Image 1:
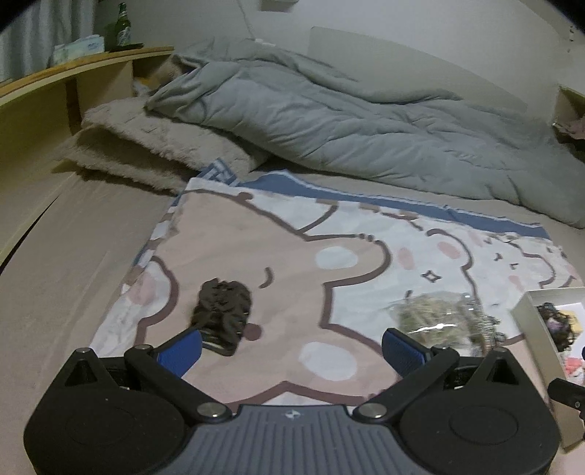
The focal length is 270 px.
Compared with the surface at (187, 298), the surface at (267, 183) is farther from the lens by 16.0 centimetres.
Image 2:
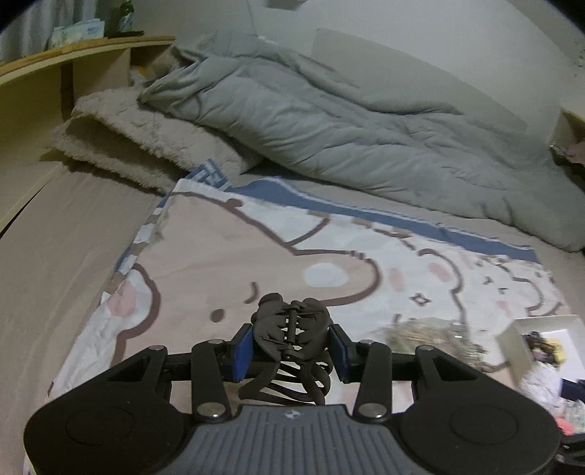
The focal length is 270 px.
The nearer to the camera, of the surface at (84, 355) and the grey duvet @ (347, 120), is the surface at (84, 355).
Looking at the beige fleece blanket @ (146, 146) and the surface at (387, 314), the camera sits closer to the surface at (387, 314).
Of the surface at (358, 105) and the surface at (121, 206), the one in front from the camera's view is the surface at (121, 206).
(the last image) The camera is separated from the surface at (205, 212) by 40.0 centimetres.
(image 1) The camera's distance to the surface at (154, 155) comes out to 48.4 centimetres.
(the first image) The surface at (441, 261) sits 41.3 centimetres from the camera.
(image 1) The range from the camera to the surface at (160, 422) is 5.1 centimetres.
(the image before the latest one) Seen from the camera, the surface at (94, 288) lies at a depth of 32.1 centimetres.
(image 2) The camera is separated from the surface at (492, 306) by 40.8 centimetres.
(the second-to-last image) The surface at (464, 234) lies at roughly 47.4 centimetres from the camera.
